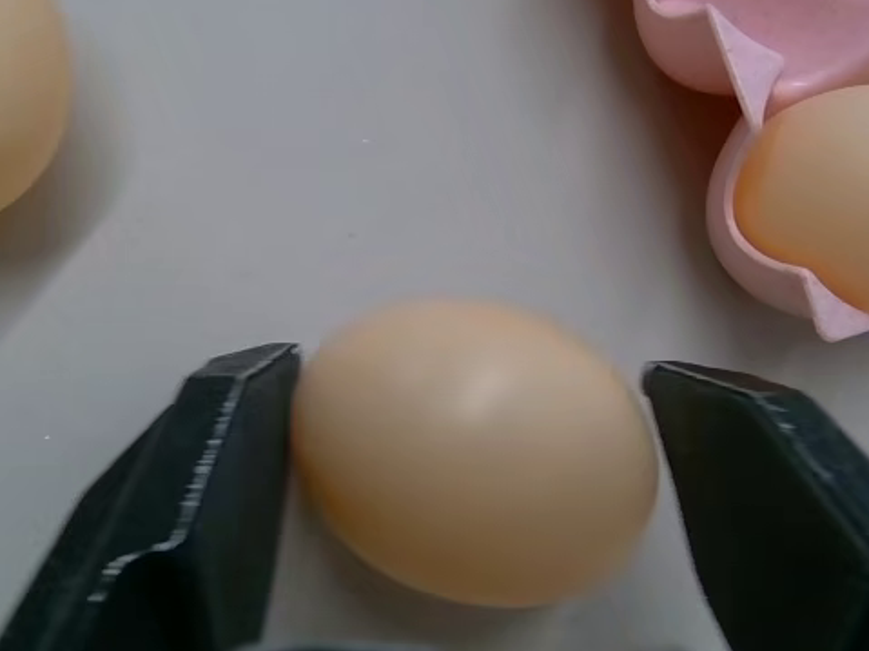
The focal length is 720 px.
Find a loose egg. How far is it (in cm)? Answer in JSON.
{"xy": [472, 452], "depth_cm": 7.8}
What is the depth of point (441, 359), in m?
0.084
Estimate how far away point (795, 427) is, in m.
0.071
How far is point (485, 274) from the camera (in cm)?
12.2
